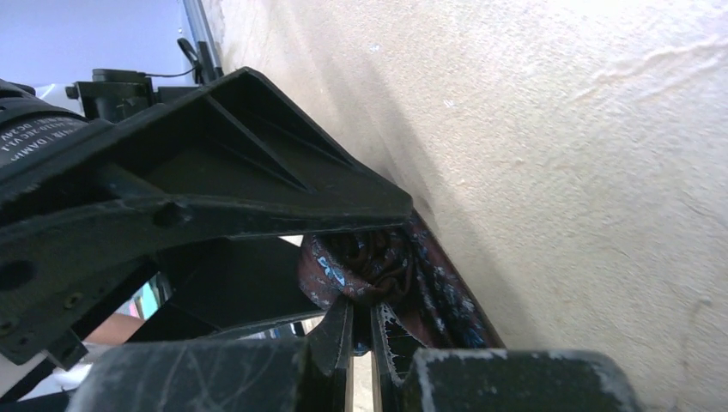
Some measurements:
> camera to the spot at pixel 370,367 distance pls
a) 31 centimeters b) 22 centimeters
b
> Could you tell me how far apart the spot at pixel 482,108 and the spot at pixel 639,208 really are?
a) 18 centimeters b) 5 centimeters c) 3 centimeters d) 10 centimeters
b
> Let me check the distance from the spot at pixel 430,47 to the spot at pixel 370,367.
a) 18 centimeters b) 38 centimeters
a
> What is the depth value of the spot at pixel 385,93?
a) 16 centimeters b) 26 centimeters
a
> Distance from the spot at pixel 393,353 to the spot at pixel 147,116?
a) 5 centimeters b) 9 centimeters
b
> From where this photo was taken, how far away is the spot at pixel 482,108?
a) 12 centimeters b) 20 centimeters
a
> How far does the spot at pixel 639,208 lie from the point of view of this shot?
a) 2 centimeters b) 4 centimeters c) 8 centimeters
c
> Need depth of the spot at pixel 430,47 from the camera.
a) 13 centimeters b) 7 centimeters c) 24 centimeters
a
